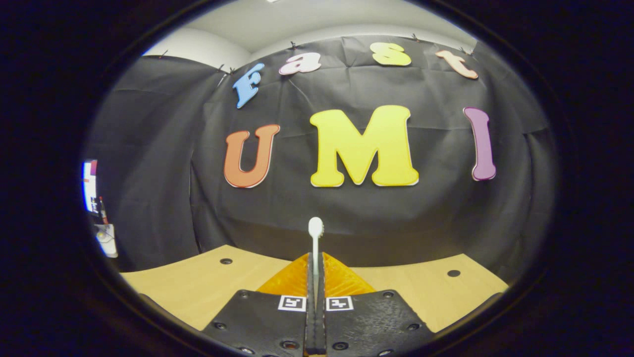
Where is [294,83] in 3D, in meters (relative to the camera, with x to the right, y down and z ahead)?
(-0.116, -0.546, 0.627)

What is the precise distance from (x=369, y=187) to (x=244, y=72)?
1161 mm

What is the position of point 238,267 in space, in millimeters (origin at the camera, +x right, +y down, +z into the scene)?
(-300, 363, 468)

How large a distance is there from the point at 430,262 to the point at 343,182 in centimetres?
51.1

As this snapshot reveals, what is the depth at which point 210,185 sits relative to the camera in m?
0.711

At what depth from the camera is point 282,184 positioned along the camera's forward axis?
600 mm

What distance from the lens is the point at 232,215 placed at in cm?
65.6

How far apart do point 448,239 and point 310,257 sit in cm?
57.1

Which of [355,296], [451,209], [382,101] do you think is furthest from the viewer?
[382,101]

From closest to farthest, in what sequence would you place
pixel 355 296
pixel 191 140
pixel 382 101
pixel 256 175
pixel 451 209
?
pixel 355 296
pixel 451 209
pixel 382 101
pixel 256 175
pixel 191 140

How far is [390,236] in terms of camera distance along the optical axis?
468 mm

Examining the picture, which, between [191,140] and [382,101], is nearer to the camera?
[382,101]

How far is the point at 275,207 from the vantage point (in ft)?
1.948

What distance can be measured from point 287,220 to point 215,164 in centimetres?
54.1

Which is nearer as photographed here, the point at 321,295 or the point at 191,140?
the point at 321,295

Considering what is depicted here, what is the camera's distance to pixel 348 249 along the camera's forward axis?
0.509m

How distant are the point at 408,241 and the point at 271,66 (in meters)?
1.216

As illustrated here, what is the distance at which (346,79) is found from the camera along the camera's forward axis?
548mm

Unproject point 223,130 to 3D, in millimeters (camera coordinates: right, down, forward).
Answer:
(-547, -337, 753)

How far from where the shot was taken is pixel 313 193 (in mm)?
559

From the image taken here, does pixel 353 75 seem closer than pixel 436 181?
No

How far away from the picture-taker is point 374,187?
0.497 metres

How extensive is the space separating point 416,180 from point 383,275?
0.384m
